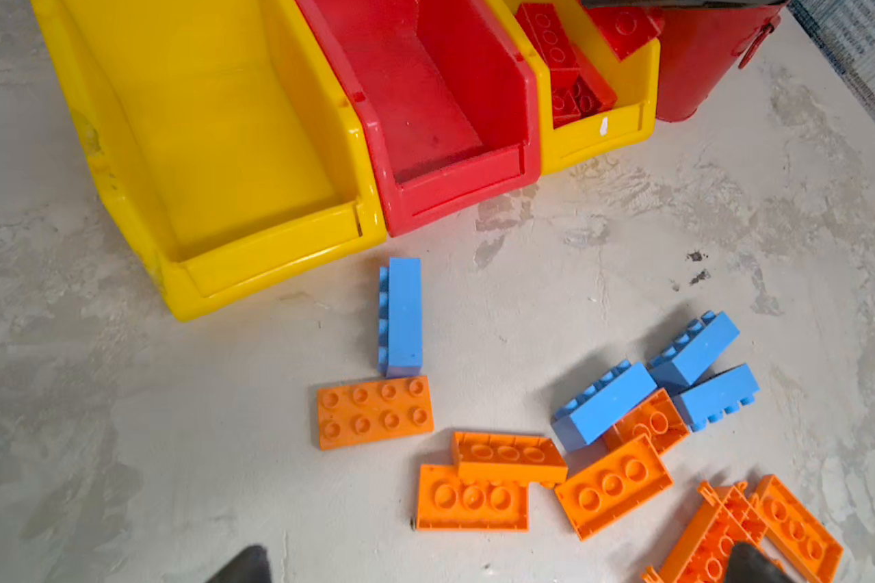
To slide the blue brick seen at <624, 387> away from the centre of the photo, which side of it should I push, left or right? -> left
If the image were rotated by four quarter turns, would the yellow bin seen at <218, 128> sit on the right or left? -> left
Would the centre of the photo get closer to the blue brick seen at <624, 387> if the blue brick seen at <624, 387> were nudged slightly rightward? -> no
